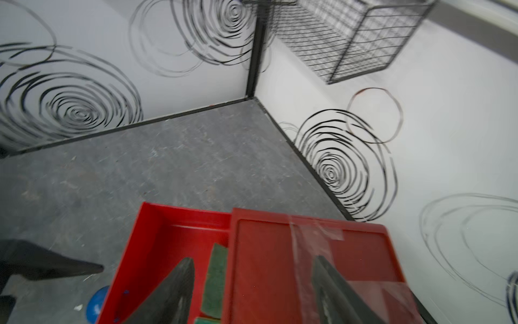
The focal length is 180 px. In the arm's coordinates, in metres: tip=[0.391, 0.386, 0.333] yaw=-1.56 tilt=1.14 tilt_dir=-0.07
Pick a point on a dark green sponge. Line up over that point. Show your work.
Dark green sponge: at (217, 277)
Where the gripper would land: (236, 286)
Gap right in the image ≈ -0.019 m
Gap up in the image ≈ 0.012 m
Image right, in the arm's axes = (cos(yaw), sin(yaw)) = (cos(-1.56), sin(-1.56)) = (0.011, -1.000)
Image up, in the arm's axes = (-sin(yaw), cos(yaw)) = (1.000, 0.011)
Move = gap right × image right + gap up × image up = -0.019 × (0.011, -1.000) + 0.012 × (1.000, 0.011) = (0.012, 0.019) m
Goal = tip + move = (0.391, 0.386) + (0.012, 0.019) = (0.403, 0.405) m
Distance to move = √(0.012² + 0.019²) = 0.022 m
Lined up to begin with (within 0.02 m)? 0.022 ≥ 0.02, so no
